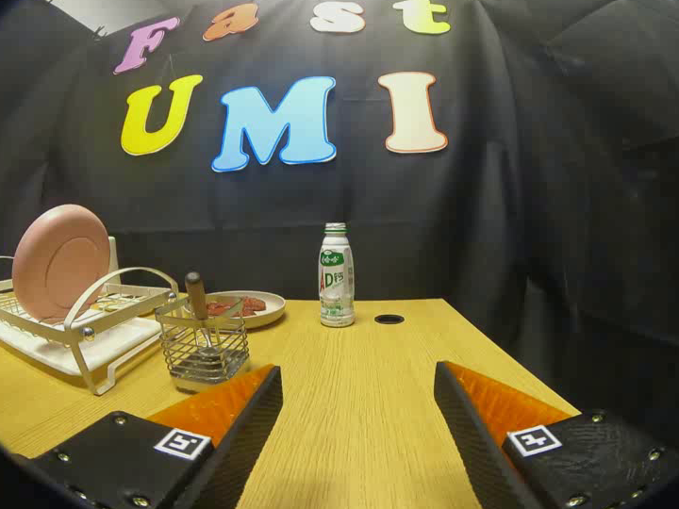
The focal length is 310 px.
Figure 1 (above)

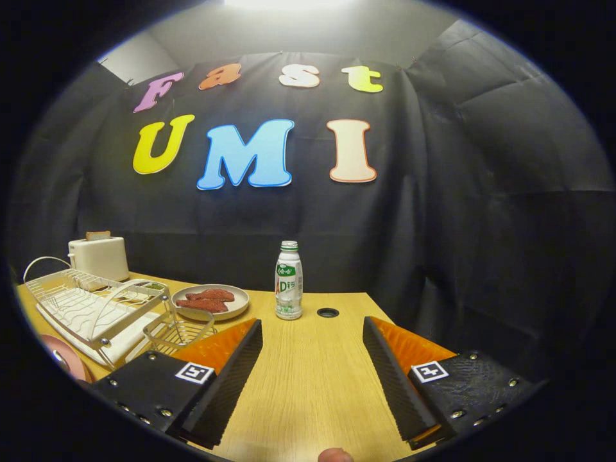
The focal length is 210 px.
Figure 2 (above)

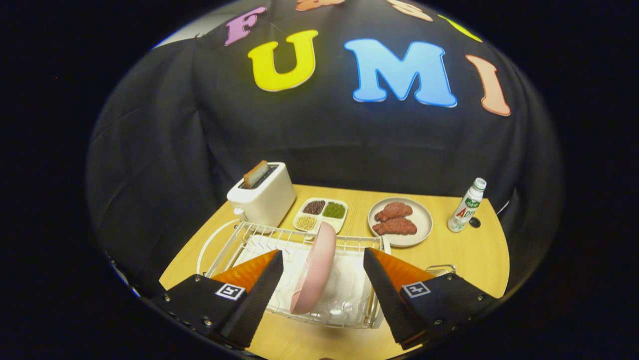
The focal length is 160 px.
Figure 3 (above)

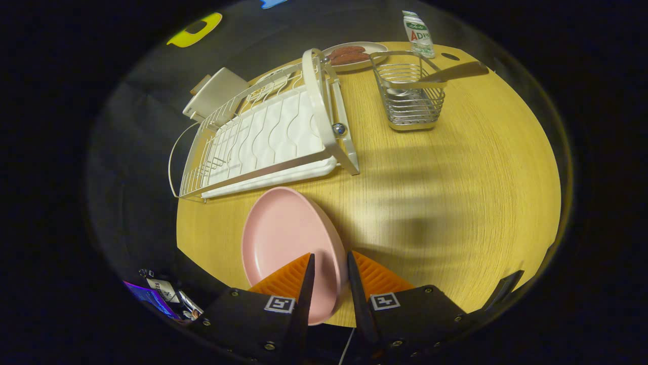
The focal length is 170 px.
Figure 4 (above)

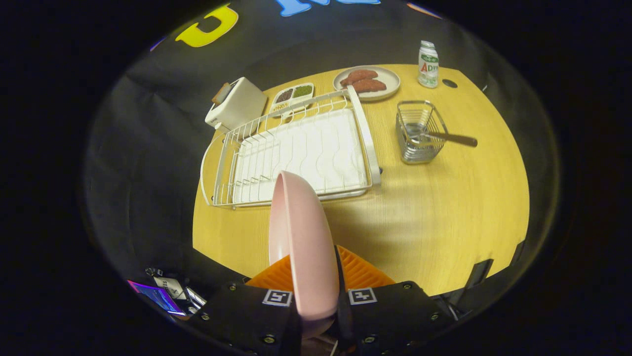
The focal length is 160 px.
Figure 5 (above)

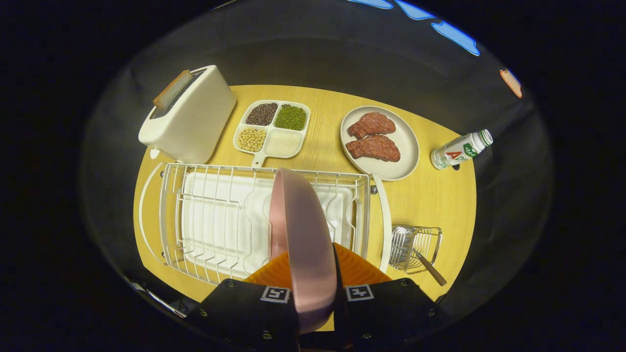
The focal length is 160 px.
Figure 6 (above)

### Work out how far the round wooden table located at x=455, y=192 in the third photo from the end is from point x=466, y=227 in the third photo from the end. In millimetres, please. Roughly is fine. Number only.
48

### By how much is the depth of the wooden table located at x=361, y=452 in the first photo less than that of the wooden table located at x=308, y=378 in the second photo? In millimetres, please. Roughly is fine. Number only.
30

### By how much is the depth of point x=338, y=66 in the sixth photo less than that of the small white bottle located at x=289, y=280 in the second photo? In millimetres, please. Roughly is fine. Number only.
138

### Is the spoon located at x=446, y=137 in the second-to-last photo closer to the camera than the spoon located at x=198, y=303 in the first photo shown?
Yes

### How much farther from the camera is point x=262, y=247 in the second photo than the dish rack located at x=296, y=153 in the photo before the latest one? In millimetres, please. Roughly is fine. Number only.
275

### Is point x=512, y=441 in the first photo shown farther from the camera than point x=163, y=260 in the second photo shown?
No

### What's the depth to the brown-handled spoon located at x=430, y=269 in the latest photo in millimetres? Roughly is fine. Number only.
188

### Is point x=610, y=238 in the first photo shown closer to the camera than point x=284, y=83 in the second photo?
Yes

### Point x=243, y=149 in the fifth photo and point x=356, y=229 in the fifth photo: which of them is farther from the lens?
point x=243, y=149 in the fifth photo

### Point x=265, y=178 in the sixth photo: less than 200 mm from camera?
No

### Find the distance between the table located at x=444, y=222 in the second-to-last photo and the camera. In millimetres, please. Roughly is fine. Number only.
220

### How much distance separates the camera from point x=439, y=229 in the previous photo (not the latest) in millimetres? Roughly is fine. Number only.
221

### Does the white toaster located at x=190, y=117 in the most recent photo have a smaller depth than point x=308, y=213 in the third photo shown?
Yes

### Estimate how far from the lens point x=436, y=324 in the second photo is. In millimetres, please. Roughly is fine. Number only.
576

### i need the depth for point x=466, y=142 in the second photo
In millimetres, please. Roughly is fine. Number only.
501

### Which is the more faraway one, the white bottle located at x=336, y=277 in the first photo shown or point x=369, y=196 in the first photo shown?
point x=369, y=196 in the first photo shown

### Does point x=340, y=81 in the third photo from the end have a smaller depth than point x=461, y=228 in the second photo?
Yes

